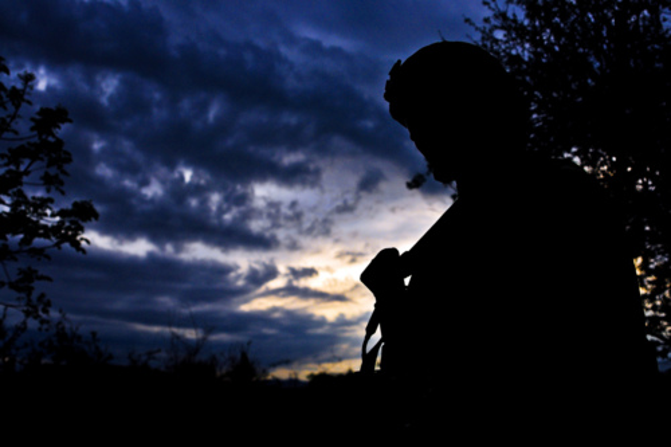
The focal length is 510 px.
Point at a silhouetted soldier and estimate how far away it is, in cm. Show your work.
Location: (503, 254)
Edges: (431, 44), (557, 399)
Size in pixels = sqrt((557 - 431)**2 + (399 - 44)**2) = 377 px
Actual size ~ 70.0 cm
Depth = focal length * actual size / size in pixels = 510 * 70.0 / 377 = 94.7 cm
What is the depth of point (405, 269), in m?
1.168
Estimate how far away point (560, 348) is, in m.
0.848
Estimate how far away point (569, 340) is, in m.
0.841
